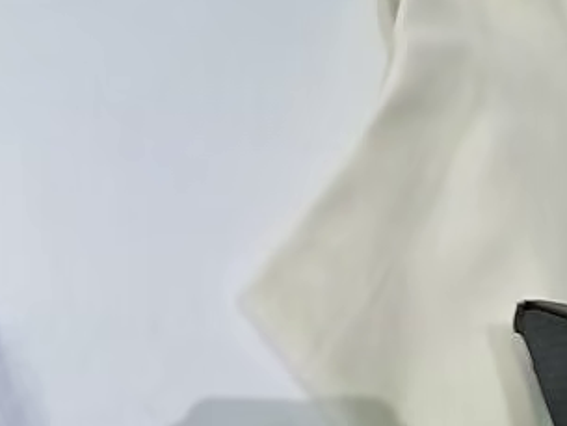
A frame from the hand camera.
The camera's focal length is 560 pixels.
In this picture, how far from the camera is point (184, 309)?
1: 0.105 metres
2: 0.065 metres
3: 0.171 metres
1: 0.105 metres
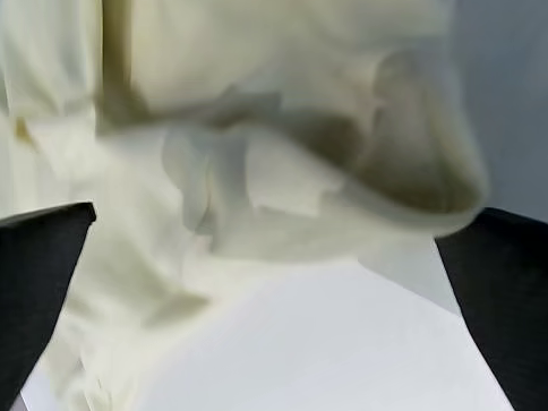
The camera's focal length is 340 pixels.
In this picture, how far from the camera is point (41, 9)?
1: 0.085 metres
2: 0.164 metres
2: 0.164 metres
